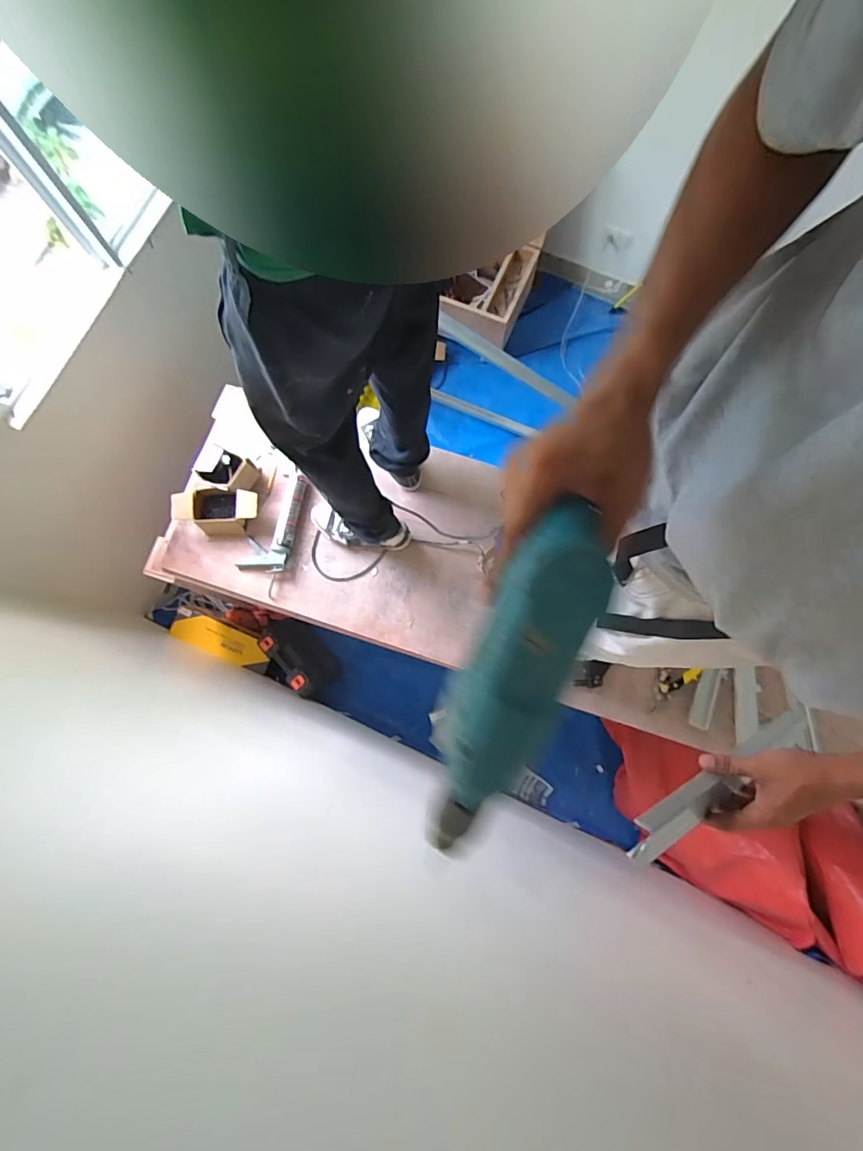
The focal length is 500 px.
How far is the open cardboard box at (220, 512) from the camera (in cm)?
144.9
